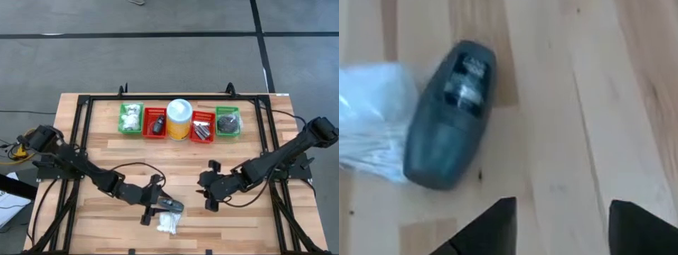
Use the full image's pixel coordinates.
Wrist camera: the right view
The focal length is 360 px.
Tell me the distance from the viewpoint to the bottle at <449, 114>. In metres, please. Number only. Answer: 0.220
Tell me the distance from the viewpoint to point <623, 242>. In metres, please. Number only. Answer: 0.089
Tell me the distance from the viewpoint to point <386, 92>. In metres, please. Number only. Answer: 0.251
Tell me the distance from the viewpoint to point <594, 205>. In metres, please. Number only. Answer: 0.228
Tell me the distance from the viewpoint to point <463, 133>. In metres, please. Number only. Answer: 0.219
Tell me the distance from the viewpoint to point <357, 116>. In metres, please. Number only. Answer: 0.246
